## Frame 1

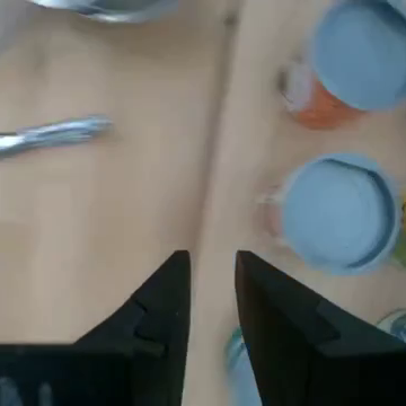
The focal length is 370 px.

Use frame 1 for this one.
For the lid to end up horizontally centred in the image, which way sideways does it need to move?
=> Left.
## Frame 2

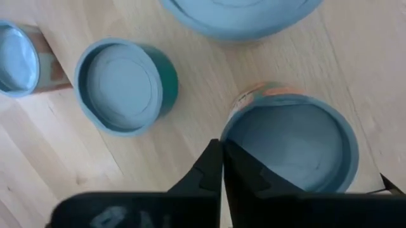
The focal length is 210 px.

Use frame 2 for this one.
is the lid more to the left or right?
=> Left.
